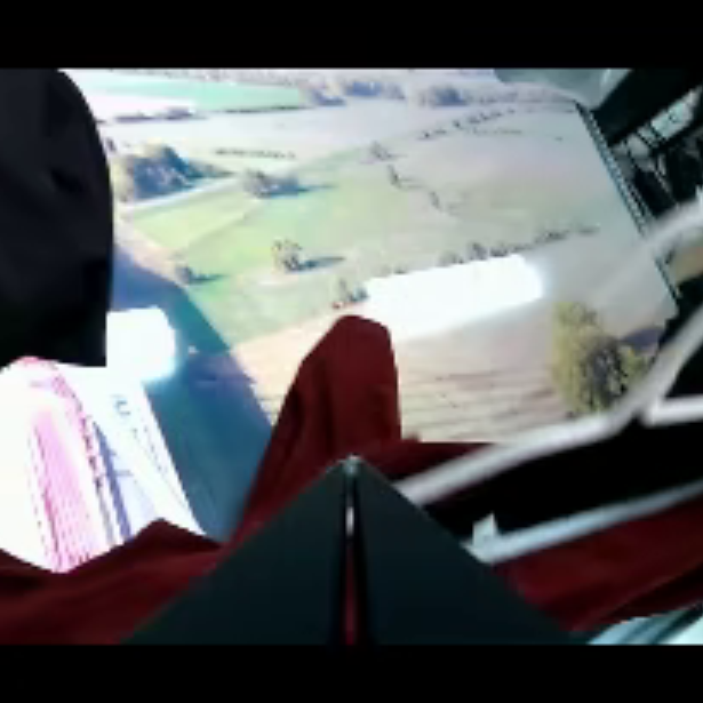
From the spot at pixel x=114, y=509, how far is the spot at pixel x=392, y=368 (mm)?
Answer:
292 millimetres
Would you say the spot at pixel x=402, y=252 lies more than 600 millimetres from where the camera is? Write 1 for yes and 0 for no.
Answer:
1
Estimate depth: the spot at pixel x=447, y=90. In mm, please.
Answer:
1065 millimetres
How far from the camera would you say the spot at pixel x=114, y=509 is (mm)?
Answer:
595 millimetres
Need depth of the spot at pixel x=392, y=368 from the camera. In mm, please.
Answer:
770 millimetres
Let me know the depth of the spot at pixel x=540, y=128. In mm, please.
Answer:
1163 millimetres
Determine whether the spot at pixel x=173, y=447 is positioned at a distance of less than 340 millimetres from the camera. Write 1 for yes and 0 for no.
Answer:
0
